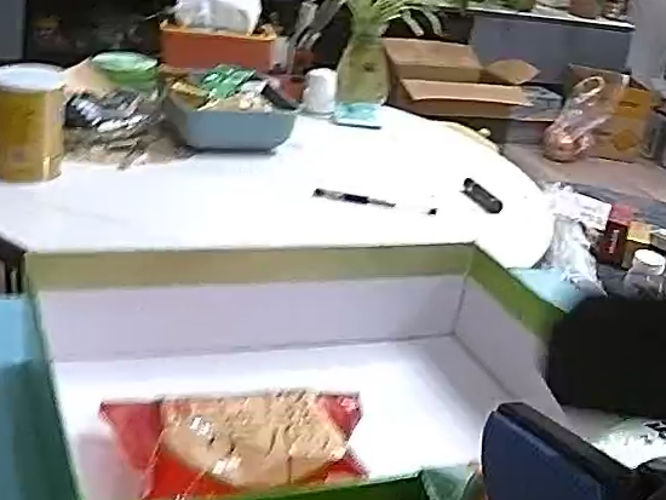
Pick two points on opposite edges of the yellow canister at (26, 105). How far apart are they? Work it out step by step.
Actual size: about 13.2 cm
Edge pixels: (26, 63), (26, 182)
Size in the image = 182 - 63 = 119 px
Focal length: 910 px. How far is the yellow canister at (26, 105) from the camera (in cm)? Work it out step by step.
Depth = focal length * actual size / size in the image = 910 * 13.2 / 119 = 100.9 cm
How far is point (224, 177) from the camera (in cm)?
107.7
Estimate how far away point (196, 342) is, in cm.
50.7
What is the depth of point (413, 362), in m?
0.532
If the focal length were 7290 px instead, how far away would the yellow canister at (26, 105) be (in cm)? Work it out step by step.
Depth = focal length * actual size / size in the image = 7290 * 13.2 / 119 = 808.6 cm
